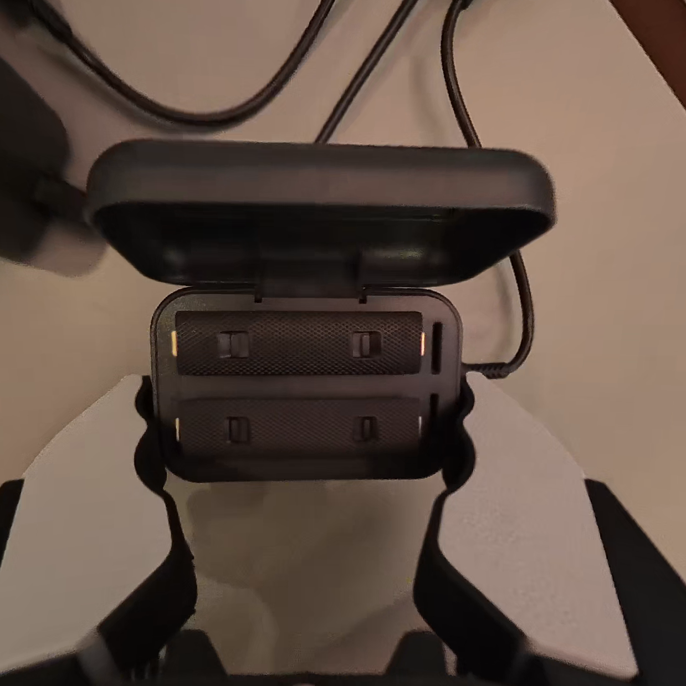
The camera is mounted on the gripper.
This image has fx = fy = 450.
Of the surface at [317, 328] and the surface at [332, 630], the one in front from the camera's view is the surface at [317, 328].
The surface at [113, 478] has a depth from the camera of 8.0 centimetres.
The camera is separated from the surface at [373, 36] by 16.0 centimetres.
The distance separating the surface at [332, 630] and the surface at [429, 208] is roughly 15.9 centimetres.
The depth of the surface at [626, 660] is 5.6 centimetres.
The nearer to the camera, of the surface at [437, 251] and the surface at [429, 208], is the surface at [429, 208].
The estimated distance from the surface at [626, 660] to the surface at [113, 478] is 8.6 centimetres.
